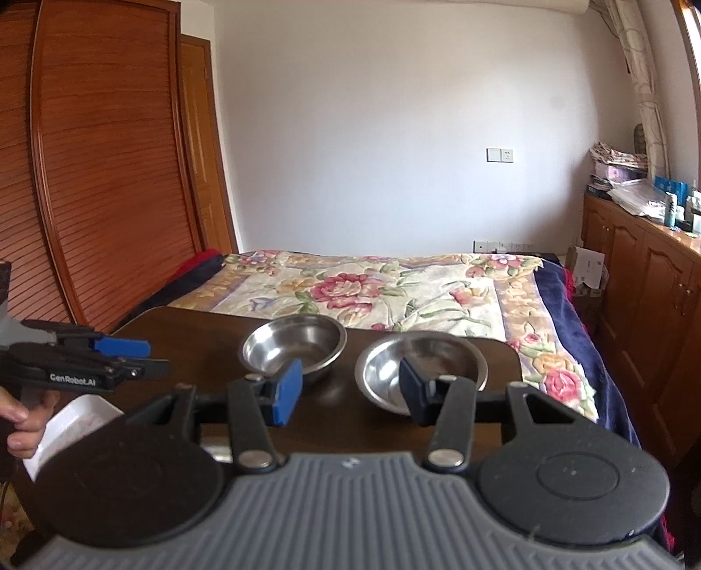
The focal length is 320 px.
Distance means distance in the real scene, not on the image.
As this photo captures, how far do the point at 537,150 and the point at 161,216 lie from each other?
6.581 ft

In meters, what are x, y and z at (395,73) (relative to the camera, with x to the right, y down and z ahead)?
(0.252, -1.306, 1.642)

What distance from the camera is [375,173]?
196.2cm

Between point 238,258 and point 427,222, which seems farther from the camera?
point 427,222

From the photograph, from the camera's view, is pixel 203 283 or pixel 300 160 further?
pixel 300 160

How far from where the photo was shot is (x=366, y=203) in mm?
2065

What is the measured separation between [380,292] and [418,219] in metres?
1.031

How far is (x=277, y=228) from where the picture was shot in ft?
7.658

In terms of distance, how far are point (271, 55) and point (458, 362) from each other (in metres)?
2.324

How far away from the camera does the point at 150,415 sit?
0.217 ft

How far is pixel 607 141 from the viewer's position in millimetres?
1381

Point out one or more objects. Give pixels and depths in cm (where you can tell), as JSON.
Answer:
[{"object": "table", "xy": [197, 329], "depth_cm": 49.3}, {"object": "louvred wooden wardrobe", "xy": [97, 176], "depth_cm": 80.2}, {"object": "white rectangular dish", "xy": [70, 430]}]

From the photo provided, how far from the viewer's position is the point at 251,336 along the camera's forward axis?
387mm

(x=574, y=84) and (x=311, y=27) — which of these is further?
(x=311, y=27)

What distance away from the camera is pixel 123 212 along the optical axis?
37.22 inches

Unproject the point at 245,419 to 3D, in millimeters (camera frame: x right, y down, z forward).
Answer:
(-26, 31, 70)

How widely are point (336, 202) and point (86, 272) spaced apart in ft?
5.278

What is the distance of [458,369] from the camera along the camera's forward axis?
1.045 feet
